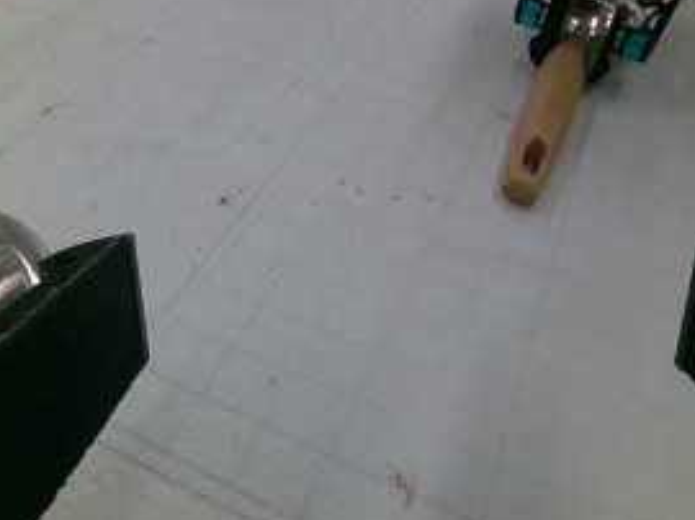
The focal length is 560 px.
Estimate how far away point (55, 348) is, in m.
0.071
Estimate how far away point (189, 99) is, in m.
0.292
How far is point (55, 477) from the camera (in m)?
0.070
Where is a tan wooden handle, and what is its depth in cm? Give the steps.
Position in the image: (546, 117)
Endpoints: (520, 110), (569, 127)
Size in the image = √((569 − 520)² + (127 − 110)²) = 52 px
True size ≈ 2.3 cm
Depth = focal length × true size / size in the image = 560 × 2.3 / 52 = 24.8 cm
